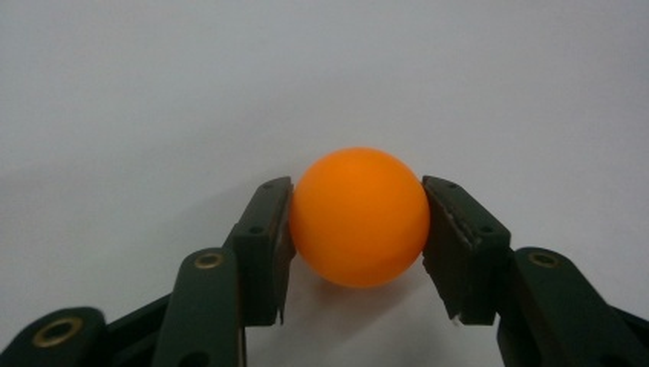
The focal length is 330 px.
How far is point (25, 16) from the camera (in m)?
0.165
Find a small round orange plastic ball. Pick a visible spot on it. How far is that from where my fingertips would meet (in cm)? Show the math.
Where the fingertips would meet: at (353, 205), depth ≈ 11.4 cm
Small round orange plastic ball: at (358, 219), depth ≈ 7.8 cm
Ahead = object depth - fingertip depth = 7.8 - 11.4 = -3.6 cm
Right of the fingertips ≈ -0.2 cm
Down from the fingertips ≈ 0.1 cm
Distance = sqrt(ahead^2 + right^2 + down^2) = sqrt((-3.6)^2 + (-0.2)^2 + 0.1^2) = 3.6 cm
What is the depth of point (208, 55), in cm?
16.6
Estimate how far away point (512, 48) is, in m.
0.201
